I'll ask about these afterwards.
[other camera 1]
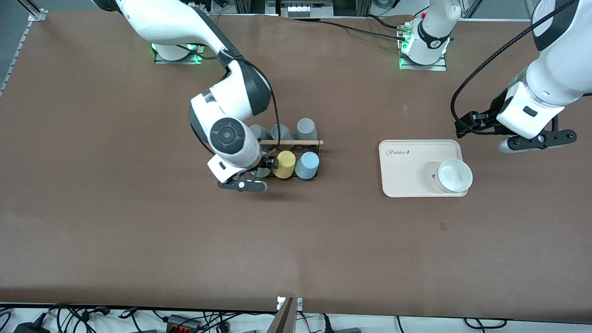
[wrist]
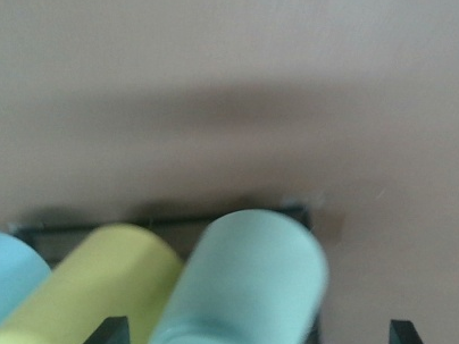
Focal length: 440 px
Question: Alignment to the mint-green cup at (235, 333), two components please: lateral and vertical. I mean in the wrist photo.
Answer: Left by 1.1 centimeters, then down by 0.5 centimeters

